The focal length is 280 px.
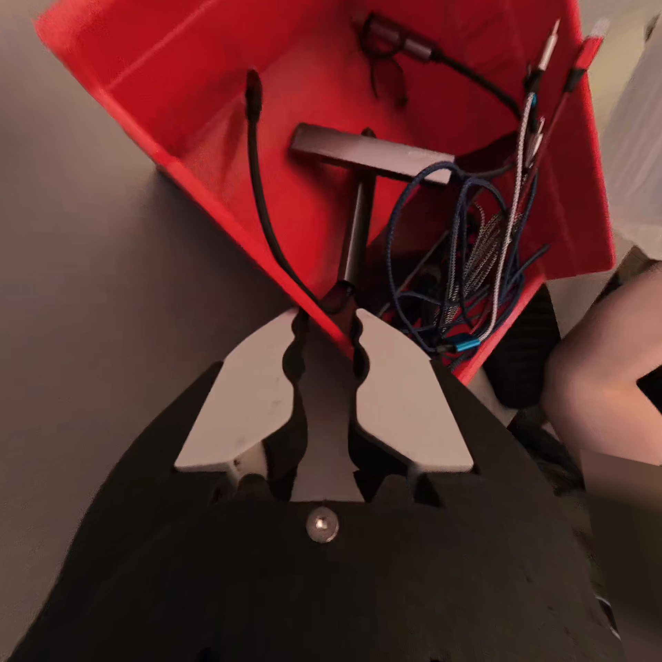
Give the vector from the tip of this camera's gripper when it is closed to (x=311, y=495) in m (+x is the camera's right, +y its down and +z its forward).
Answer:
(-0.018, 0.169, 0.126)

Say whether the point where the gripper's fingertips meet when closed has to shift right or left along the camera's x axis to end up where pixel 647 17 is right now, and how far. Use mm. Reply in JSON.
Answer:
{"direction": "right", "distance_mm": 406}

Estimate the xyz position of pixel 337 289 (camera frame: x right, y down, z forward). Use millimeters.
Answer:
(4, -28, 183)

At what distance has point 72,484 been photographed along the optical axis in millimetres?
176

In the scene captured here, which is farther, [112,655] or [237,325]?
[237,325]

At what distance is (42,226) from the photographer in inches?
5.73

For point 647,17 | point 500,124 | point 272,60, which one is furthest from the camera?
point 647,17

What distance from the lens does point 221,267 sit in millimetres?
189

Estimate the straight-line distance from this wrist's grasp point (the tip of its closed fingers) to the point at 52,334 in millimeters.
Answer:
157

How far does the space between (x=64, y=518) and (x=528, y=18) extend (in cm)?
40.6

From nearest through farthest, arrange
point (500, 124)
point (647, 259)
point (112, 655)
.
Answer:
1. point (112, 655)
2. point (500, 124)
3. point (647, 259)

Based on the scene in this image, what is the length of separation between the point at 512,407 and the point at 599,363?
0.11m

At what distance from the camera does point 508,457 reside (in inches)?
2.55

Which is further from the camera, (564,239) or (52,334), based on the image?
(564,239)

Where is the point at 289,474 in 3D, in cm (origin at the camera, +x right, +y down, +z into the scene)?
(-3.7, 12.9, 25.0)

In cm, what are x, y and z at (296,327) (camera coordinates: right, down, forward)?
(-1.4, -0.1, 11.4)

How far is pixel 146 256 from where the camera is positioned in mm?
169

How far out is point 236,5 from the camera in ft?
0.36

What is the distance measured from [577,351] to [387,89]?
1.198 ft

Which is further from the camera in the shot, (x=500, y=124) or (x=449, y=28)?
(x=500, y=124)

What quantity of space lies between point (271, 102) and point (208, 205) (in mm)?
134

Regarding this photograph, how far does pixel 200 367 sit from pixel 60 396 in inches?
3.00

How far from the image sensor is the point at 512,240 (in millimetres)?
208

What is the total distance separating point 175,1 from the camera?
87 mm

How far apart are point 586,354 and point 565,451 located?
178 mm

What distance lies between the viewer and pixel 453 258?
0.506 ft

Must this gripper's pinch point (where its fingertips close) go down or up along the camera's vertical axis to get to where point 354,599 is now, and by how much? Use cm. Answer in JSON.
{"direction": "down", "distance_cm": 4.9}
